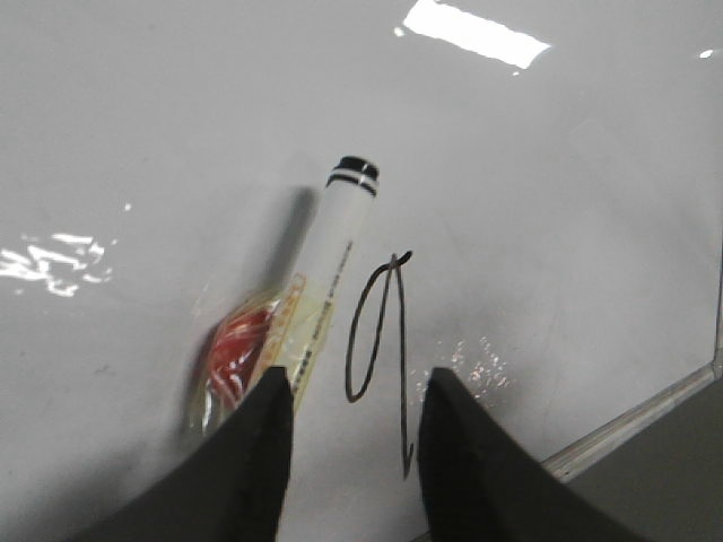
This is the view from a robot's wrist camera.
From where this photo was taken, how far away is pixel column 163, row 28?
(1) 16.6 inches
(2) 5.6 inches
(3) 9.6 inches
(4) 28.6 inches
2
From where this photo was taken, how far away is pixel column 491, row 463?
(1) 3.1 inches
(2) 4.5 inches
1
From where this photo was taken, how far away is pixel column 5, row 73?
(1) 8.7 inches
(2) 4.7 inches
2
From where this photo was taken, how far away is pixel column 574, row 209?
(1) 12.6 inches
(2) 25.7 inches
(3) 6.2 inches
1
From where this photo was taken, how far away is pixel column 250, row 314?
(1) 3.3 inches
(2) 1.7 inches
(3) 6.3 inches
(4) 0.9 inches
3
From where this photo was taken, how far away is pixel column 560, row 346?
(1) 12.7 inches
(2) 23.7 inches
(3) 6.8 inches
1
